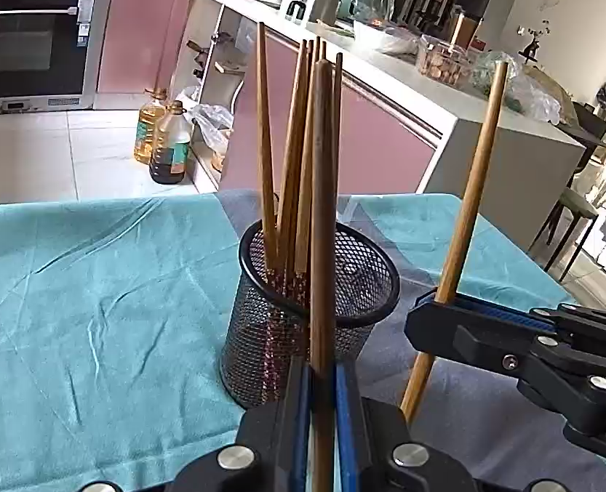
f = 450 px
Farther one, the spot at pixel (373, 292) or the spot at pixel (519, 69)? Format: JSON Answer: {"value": "spot at pixel (519, 69)"}
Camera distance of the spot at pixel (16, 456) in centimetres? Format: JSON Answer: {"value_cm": 17.6}
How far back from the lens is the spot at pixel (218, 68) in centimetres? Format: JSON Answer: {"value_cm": 161.0}
